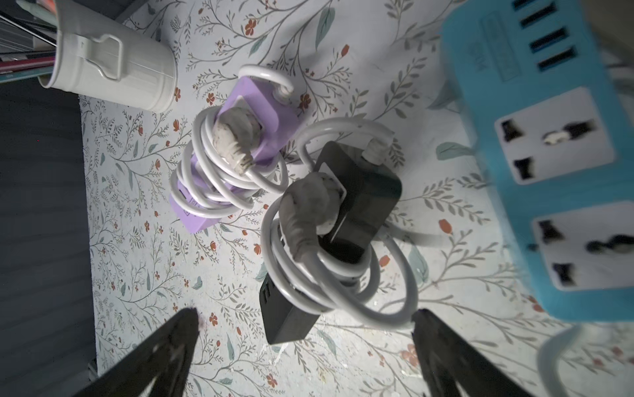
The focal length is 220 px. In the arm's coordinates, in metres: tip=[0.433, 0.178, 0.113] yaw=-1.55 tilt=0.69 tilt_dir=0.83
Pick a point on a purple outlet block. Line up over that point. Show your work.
Purple outlet block: pixel (276, 116)
Where the gripper would land: (372, 260)
Gap right in the image ≈ -0.056 m
Gap up in the image ≈ 0.103 m
Image right, in the arm's axes = (cos(yaw), sin(yaw)) = (cos(-1.55), sin(-1.55)) = (0.021, -1.000)
Image up, in the arm's axes = (-sin(yaw), cos(yaw)) = (1.000, 0.021)
Move = gap right × image right + gap up × image up = -0.056 × (0.021, -1.000) + 0.103 × (1.000, 0.021) = (0.102, 0.058) m
Goal = tip + move = (0.433, 0.178) + (0.102, 0.058) = (0.535, 0.236) m
Distance to move = √(0.102² + 0.058²) = 0.117 m
Lined up before the move (within 0.02 m)? 0.117 ≥ 0.02, so no
